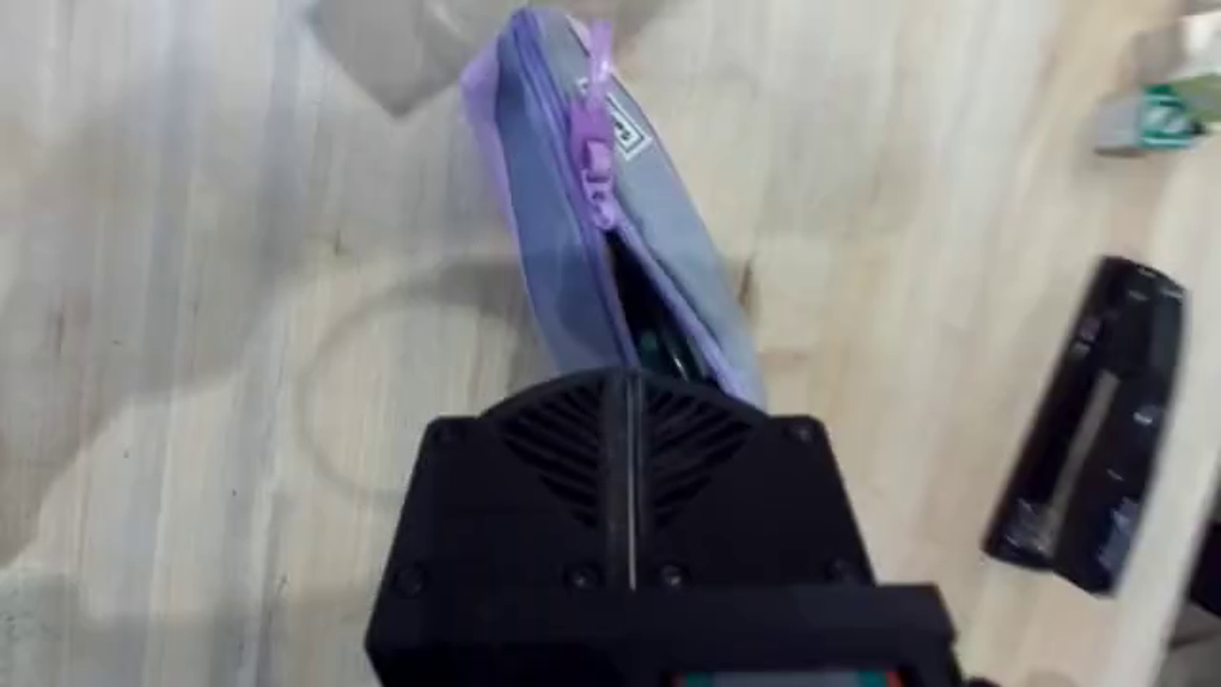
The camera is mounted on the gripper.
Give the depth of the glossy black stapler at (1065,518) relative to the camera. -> 37.0 cm
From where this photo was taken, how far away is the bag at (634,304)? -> 28.0 cm
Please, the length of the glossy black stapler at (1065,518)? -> 16.9 cm
